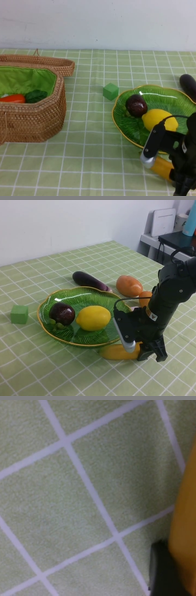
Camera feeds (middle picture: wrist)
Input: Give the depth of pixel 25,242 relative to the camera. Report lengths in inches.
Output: Roughly 35.0 in from the viewpoint.
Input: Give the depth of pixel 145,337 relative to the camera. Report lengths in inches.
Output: Roughly 20.4 in from the viewpoint.
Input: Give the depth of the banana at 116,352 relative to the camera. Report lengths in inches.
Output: Roughly 21.8 in from the viewpoint.
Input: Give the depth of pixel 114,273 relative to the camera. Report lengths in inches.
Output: Roughly 38.8 in from the viewpoint.
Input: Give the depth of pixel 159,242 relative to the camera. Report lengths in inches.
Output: Roughly 51.1 in from the viewpoint.
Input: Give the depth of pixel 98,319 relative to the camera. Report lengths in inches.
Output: Roughly 23.3 in from the viewpoint.
